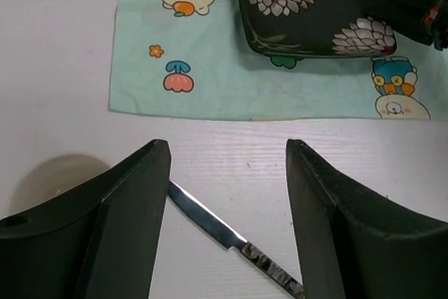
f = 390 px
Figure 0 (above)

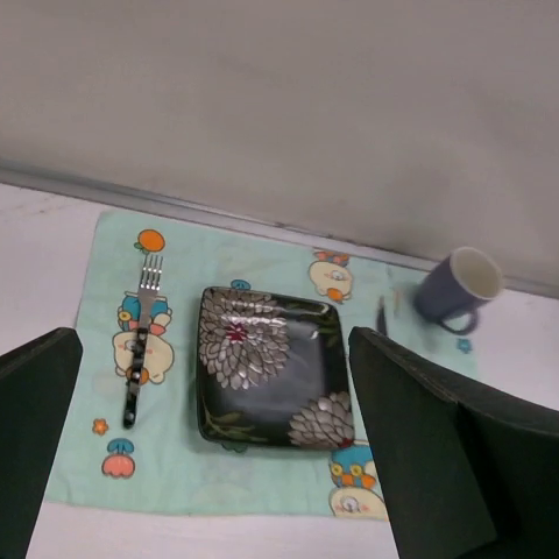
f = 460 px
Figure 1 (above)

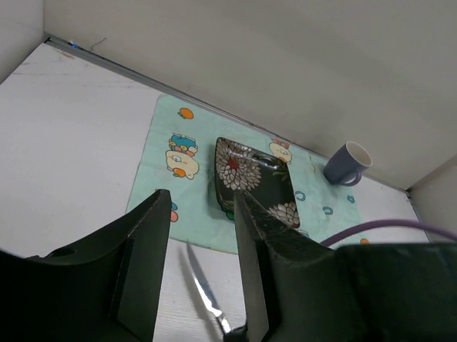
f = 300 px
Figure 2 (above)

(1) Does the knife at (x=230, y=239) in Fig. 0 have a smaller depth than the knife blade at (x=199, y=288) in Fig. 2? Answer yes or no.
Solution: yes
